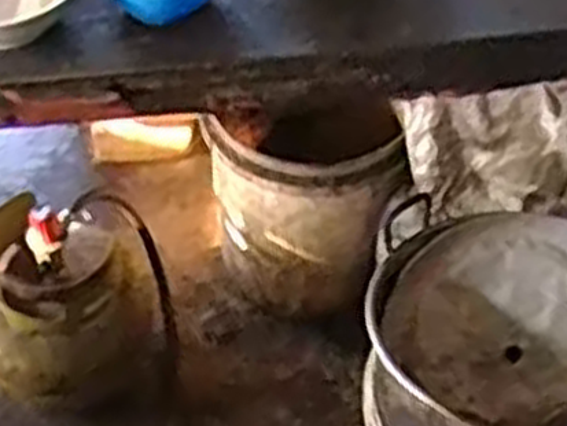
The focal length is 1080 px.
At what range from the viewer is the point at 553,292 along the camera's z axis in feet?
4.310

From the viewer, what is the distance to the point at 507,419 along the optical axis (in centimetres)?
134.2

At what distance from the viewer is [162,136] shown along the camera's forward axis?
7.075ft

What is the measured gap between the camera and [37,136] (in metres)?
2.147

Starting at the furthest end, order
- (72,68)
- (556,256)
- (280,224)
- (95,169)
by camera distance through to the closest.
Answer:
(95,169)
(280,224)
(556,256)
(72,68)

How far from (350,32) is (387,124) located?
54.0 centimetres

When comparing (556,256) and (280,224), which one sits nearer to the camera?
(556,256)

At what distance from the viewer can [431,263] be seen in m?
1.311

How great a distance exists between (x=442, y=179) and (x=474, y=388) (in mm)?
307

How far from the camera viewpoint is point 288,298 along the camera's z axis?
1.857 meters

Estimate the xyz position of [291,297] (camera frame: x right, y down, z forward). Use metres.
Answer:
(0.013, 0.144, 1.853)

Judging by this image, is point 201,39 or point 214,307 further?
point 214,307

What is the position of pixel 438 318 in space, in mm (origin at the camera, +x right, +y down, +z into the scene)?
(186, 126, 1325)

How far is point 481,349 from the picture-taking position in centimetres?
133.3

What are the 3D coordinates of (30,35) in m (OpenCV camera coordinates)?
(-0.242, -0.171, 1.021)

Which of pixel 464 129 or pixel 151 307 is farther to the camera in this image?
pixel 151 307

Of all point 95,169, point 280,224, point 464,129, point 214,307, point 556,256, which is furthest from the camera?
point 95,169

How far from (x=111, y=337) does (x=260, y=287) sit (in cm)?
29.9

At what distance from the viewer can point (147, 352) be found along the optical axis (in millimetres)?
1807

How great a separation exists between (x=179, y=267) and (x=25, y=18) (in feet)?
3.197

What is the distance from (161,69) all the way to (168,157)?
1.148 m

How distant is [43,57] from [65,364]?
2.235 feet

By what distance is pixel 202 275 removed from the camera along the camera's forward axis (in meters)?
1.937
